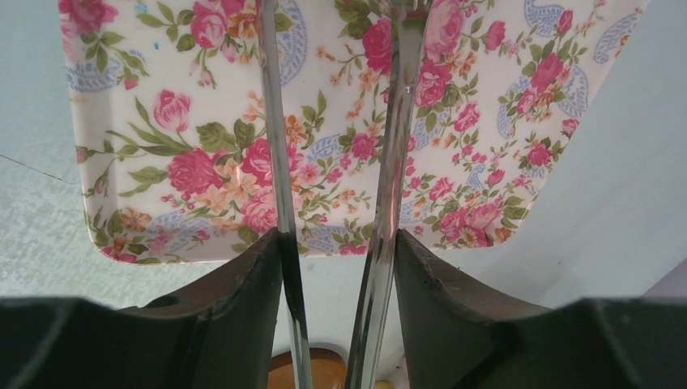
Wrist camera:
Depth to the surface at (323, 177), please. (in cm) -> The camera is 21.1 cm from the surface at (323, 177).
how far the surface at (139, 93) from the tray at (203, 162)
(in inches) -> Roughly 1.7 in in a straight line.
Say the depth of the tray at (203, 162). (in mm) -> 179 mm, roughly.
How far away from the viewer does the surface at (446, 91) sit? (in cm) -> Somewhere near 20.9 cm.
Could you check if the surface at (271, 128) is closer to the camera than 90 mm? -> no
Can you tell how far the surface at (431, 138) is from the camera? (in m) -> That's 0.223 m.
